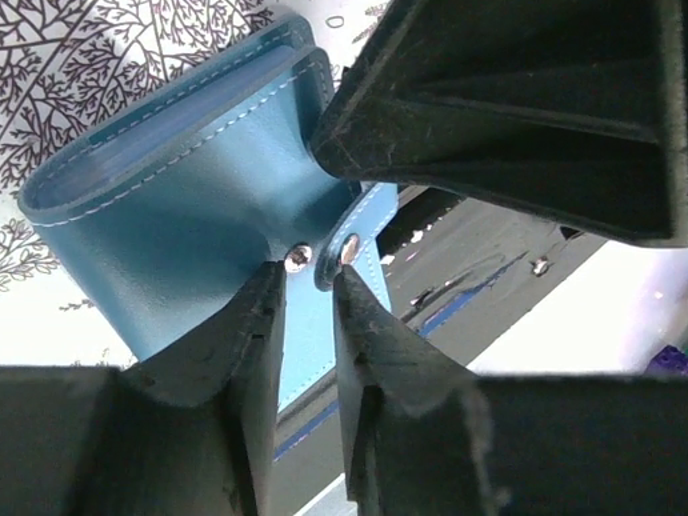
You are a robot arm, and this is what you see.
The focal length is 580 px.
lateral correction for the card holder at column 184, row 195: Left.
